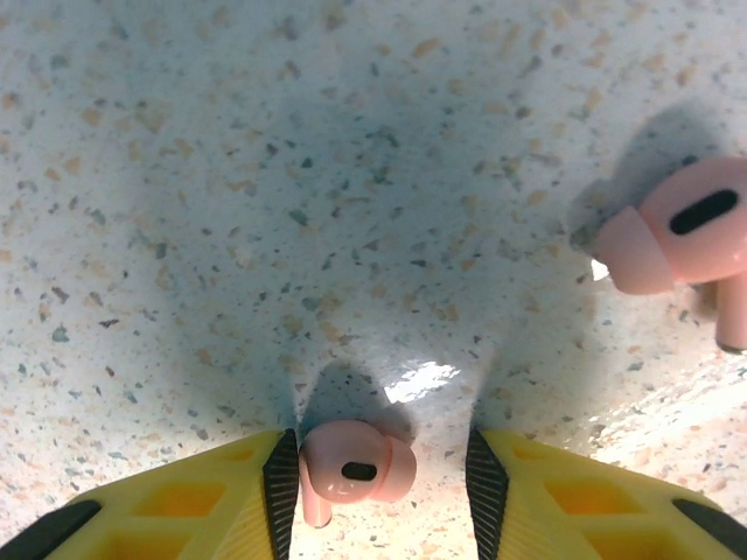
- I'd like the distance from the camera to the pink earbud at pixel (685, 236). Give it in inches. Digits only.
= 2.3
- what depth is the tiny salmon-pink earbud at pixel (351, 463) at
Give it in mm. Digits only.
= 85
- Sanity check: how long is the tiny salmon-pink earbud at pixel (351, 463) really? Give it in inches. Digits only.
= 0.9
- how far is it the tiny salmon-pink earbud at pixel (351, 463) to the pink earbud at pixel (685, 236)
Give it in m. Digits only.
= 0.065
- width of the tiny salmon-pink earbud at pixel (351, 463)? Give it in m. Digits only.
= 0.015
